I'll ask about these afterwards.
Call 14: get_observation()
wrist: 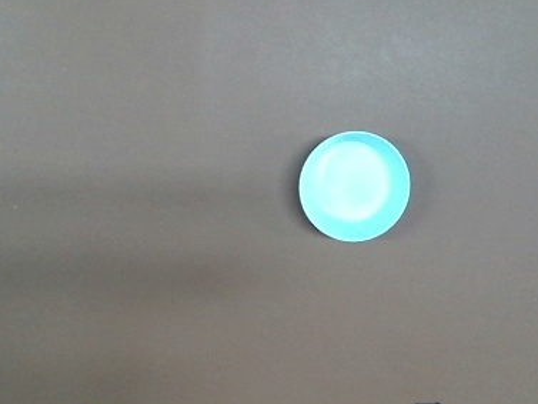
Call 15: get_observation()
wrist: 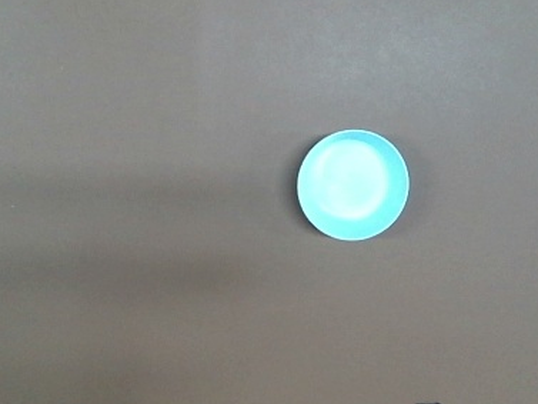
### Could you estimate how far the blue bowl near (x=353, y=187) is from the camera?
0.638m

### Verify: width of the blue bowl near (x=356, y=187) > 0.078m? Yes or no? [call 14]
yes

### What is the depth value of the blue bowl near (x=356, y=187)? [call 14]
0.639m

